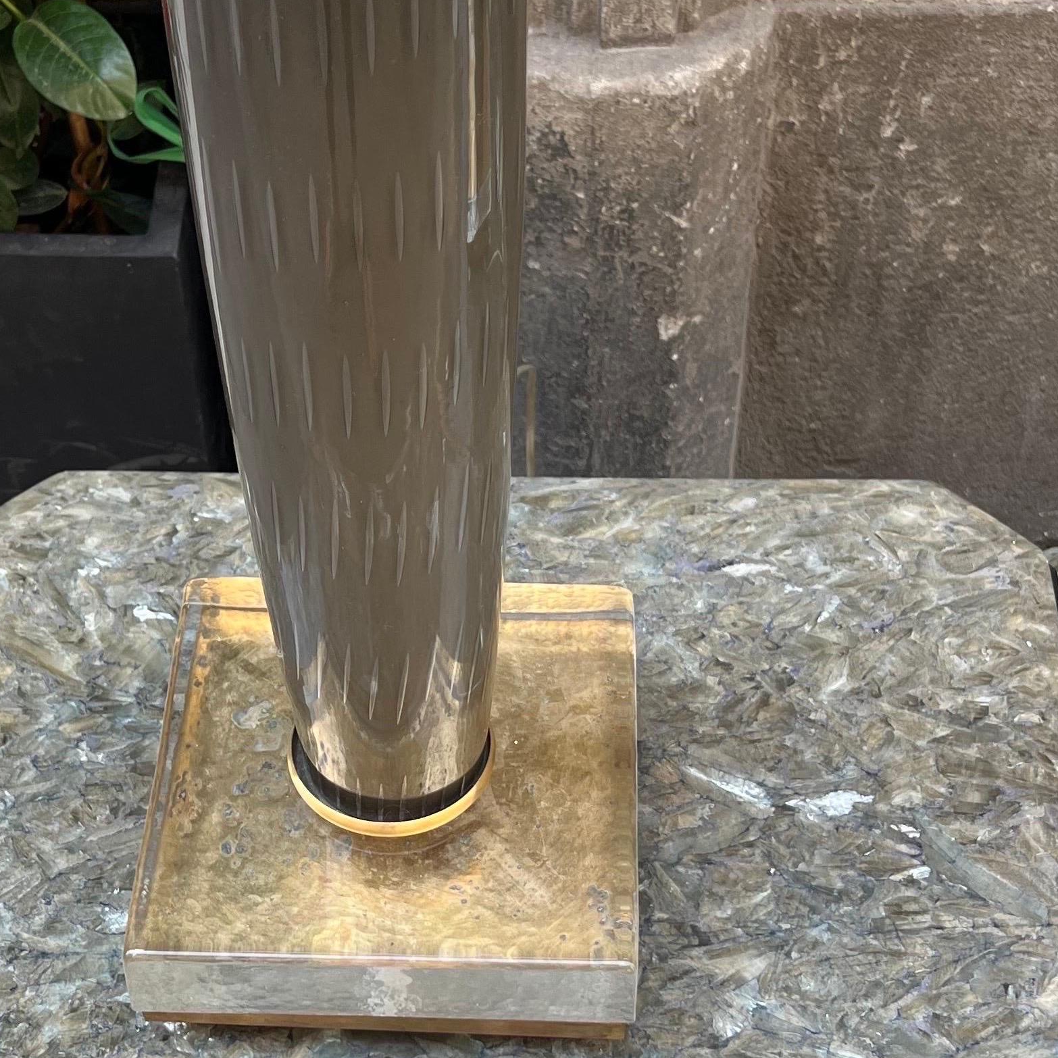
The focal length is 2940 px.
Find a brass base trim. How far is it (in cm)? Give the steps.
Pixel: (392, 888)
Edges: (136, 877), (632, 817)
Size in the image = sqrt((632 - 136)**2 + (877 - 817)**2) = 500 px
True size ~ 19.9 cm
Distance = focal length * true size / size in the image = 2940 * 19.9 / 500 = 117.0 cm
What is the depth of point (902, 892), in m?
1.22
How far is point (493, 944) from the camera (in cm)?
114.3
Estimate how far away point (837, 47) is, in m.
1.52
